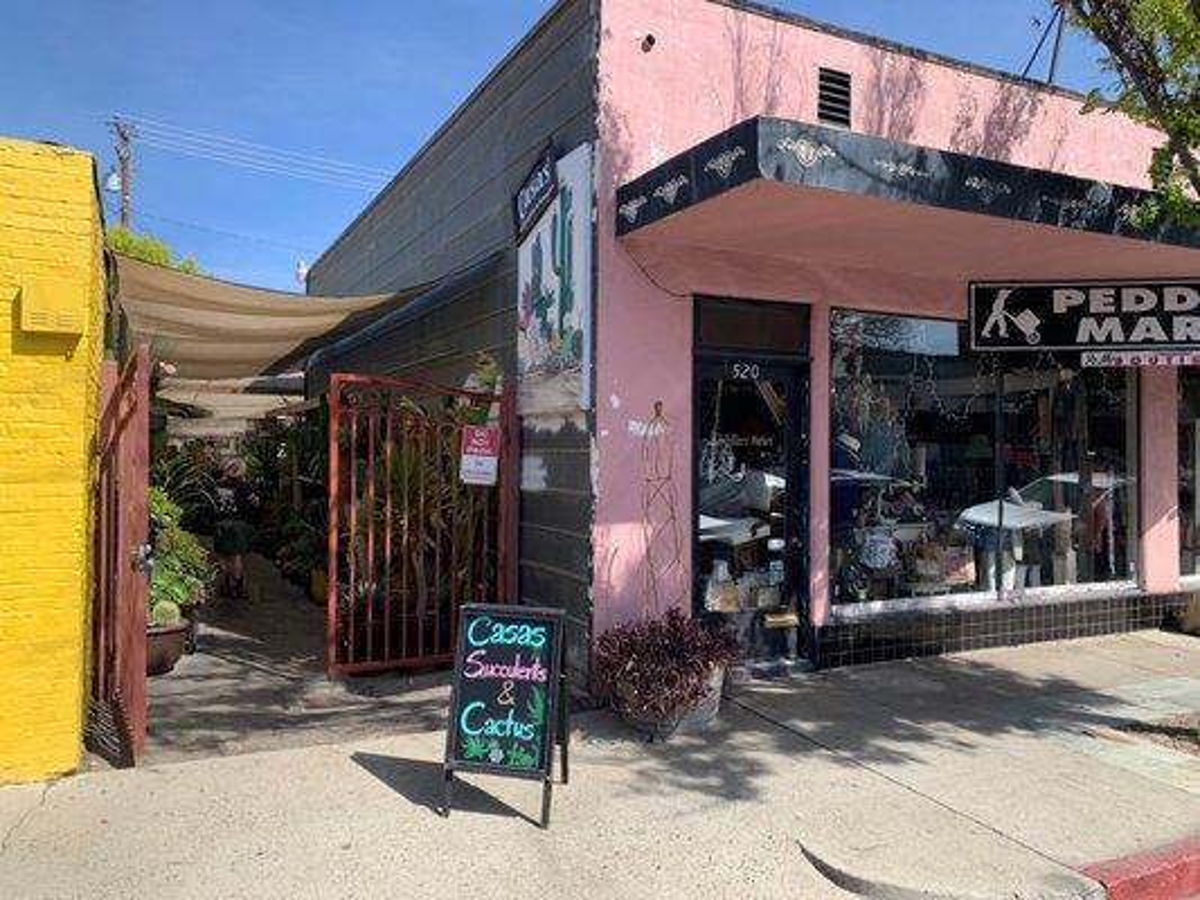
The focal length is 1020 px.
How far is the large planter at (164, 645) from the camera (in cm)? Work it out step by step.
Endpoints: (166, 625), (166, 673)
Physical size ≈ 34.9 cm
Size in pixels = 673 - 625 = 48 px
Depth = focal length * physical size / size in pixels = 1020 * 34.9 / 48 = 741.6 cm
